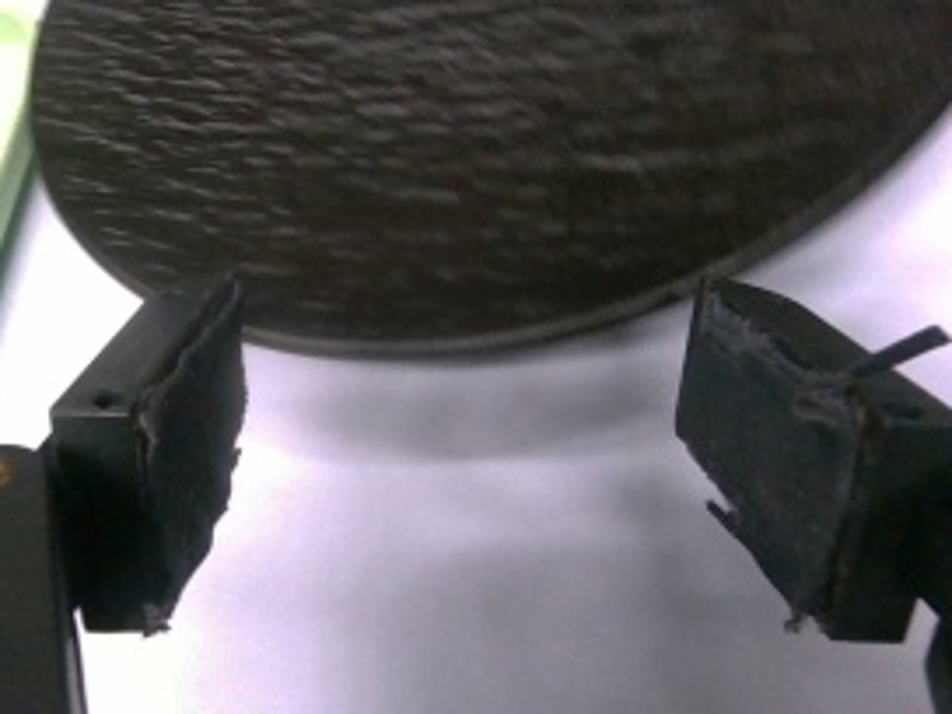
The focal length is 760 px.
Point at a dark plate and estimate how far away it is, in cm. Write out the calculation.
Pixel: (474, 103)
Edges: (33, 113), (939, 113)
Size in pixels = 939 - 33 = 906 px
Real size ≈ 17.8 cm
Depth = focal length · real size / size in pixels = 760 · 17.8 / 906 = 14.9 cm
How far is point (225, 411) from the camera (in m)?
0.090
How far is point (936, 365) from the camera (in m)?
0.118
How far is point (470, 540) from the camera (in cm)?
12.5
